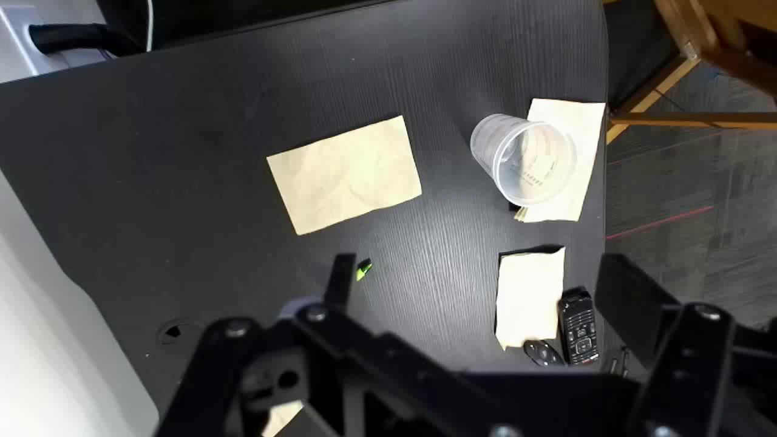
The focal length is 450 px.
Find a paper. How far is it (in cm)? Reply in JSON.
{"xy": [343, 176], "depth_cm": 54.2}
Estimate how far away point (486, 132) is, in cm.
51.8
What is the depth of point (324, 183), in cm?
54.1
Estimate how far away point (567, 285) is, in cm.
69.0
